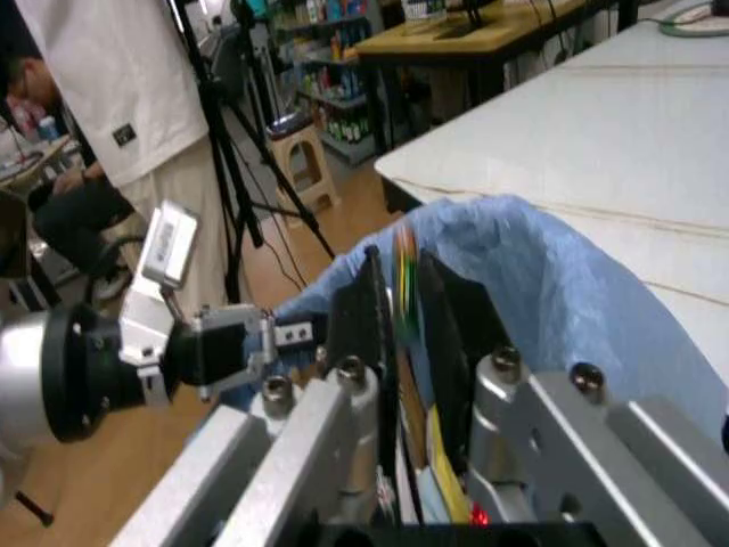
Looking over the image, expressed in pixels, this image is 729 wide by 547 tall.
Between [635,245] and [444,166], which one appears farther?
[444,166]

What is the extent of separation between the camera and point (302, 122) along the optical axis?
248.5cm

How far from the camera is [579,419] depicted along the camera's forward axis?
6.6cm

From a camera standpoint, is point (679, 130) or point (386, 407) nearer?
point (386, 407)

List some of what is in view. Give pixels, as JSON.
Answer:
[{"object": "thin yellow-and-red scrap", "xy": [404, 286]}]

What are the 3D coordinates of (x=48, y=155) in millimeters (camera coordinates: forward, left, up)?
(2079, 1753, 497)

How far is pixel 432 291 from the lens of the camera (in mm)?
119

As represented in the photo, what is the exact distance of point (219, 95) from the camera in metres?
1.121

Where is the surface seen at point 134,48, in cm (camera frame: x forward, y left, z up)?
(85.6, 52.0, 39.2)

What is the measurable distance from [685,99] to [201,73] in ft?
3.565

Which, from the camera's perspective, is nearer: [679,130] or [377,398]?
[377,398]

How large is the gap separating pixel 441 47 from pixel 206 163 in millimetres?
912

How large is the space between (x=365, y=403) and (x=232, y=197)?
126.2cm

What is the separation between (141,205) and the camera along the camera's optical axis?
0.959 meters

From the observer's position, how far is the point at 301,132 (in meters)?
2.456

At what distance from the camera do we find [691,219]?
1.068 feet

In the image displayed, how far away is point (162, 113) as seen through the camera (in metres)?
0.905

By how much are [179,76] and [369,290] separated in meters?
0.997
